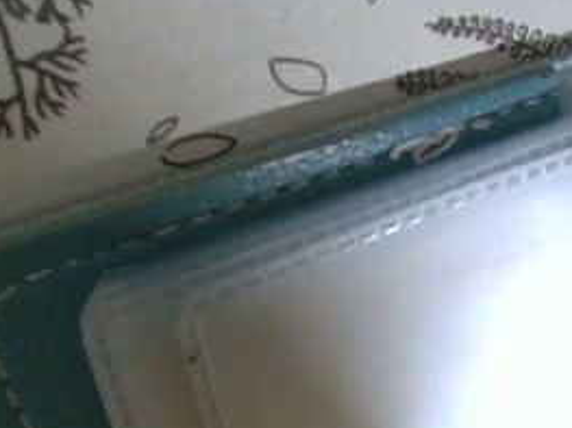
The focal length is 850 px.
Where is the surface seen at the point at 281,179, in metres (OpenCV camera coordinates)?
(0.000, -0.003, 0.073)

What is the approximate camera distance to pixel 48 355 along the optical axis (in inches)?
2.76

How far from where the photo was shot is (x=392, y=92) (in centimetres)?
7.6

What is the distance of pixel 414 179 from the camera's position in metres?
0.076

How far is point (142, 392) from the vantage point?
0.072m

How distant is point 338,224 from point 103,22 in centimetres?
2.5

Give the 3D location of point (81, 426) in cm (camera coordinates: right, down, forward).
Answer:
(-1.7, 1.8, 7.3)

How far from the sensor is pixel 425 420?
0.083 meters

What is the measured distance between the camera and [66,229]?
6.8 centimetres

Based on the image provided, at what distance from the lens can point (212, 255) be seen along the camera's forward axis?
0.234 feet

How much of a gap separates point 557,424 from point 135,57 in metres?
0.059

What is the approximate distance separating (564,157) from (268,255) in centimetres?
3.0

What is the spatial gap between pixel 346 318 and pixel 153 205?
0.066ft

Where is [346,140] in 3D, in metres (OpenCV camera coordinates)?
(0.005, -0.006, 0.074)

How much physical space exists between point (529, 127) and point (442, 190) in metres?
0.012

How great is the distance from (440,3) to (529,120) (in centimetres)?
1.5

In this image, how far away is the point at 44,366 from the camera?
70mm

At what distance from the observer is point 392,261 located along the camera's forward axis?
76mm
